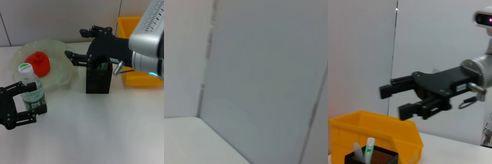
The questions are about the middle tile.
Check whether the spot at pixel (207, 105) lies at a greater depth than the spot at pixel (275, 134).
Yep

Check whether the spot at pixel (301, 148) lies at a greater depth than the spot at pixel (208, 64).
Nope

Check whether the spot at pixel (219, 43) lies at a greater depth than the spot at pixel (311, 14).
Yep

For this image, determine the depth of the spot at pixel (193, 23). In metres, please. Number only.
0.773

Estimate how far the spot at pixel (301, 148) lies from the spot at pixel (207, 105) in the physical scene. In metres, please. Number only.
0.386

